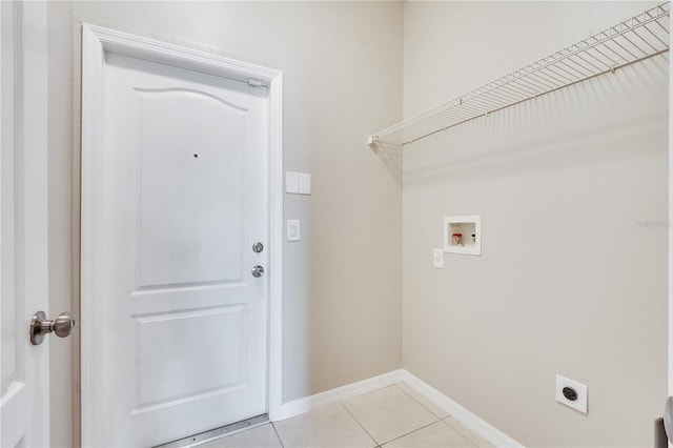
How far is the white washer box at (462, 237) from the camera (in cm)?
174.3
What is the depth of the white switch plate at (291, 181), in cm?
174.8
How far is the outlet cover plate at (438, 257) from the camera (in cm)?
185.9
